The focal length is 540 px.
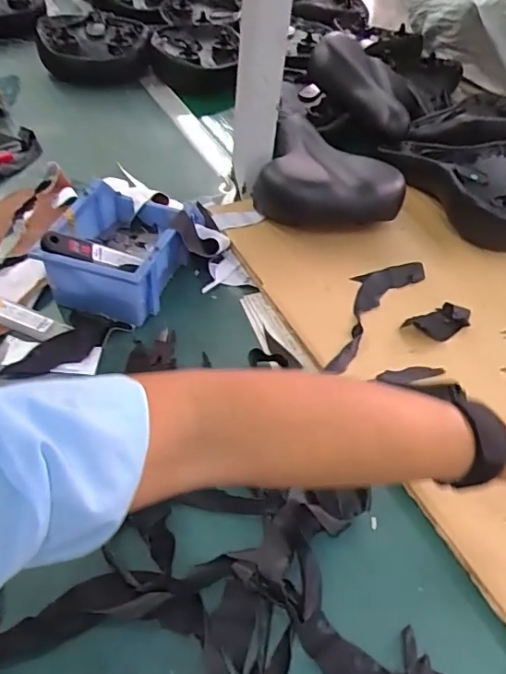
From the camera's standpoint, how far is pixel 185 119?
0.990 meters

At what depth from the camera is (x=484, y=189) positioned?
0.739 meters

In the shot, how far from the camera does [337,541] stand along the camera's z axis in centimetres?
43.6

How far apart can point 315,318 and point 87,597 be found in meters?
0.350

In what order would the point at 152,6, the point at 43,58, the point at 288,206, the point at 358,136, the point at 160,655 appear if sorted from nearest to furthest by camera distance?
the point at 160,655, the point at 288,206, the point at 358,136, the point at 43,58, the point at 152,6

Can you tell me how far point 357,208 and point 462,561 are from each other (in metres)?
0.410

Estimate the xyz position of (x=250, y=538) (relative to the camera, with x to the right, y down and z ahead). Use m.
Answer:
(-0.002, 0.162, 0.431)

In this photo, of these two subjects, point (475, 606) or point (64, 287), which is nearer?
point (475, 606)

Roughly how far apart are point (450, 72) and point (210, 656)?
1.044 metres

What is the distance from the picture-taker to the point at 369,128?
803 millimetres

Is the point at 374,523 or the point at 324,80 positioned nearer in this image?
the point at 374,523

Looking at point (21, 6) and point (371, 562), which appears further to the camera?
point (21, 6)

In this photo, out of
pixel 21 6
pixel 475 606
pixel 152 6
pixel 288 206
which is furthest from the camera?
pixel 152 6

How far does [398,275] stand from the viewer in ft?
2.143

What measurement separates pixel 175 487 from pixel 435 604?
0.248 meters

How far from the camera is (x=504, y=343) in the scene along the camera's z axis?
0.598 meters

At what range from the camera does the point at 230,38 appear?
1.007 metres

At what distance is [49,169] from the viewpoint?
0.738 meters

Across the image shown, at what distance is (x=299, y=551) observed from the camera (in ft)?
1.390

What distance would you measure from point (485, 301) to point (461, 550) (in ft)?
1.045

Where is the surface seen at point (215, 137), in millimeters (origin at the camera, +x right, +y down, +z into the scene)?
(-70, -374, 1007)

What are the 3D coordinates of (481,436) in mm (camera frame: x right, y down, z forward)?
(141, 61, 333)

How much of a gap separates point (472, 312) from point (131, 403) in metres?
0.478
